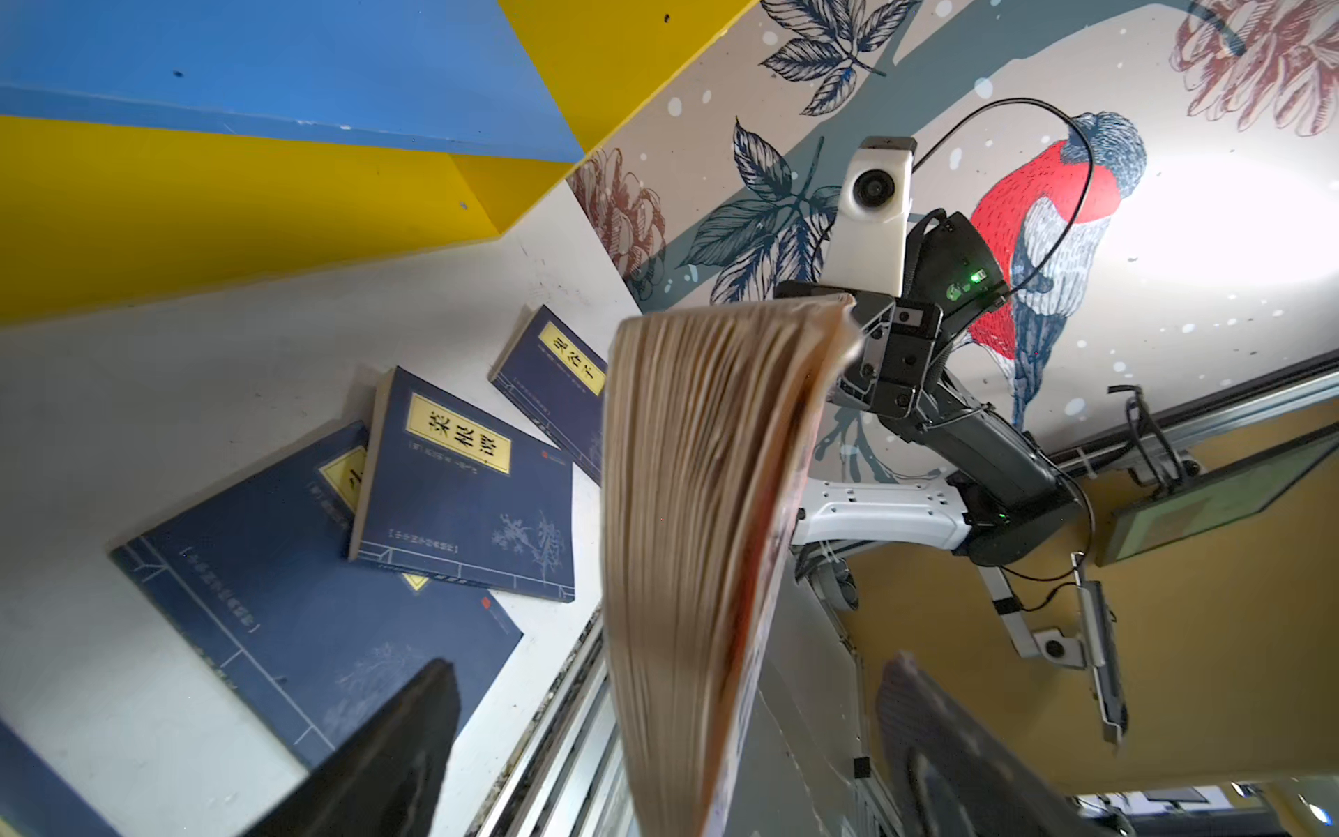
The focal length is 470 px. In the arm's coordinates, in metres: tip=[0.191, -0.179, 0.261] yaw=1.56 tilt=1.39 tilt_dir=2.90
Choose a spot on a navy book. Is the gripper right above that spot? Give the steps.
Navy book: at (318, 632)
Spot straight below the gripper: (203, 824)
Error right in the picture ≈ 0.004 m
Error up in the picture ≈ 0.074 m
Picture right, in the arm's axes = (cos(yaw), sin(yaw)) = (cos(1.56), sin(1.56)) = (0.011, 1.000)
Picture up, in the arm's axes = (-sin(yaw), cos(yaw)) = (-1.000, 0.011)
Move = error right · picture right + error up · picture up = 0.004 · (0.011, 1.000) + 0.074 · (-1.000, 0.011) = (-0.074, 0.005) m
New position = tip + move = (0.191, -0.179) + (-0.074, 0.005) = (0.117, -0.174) m
Distance to move = √((-0.074)² + 0.005²) = 0.074 m
Lined up (within 0.02 m)? 0.074 ≥ 0.02, so no
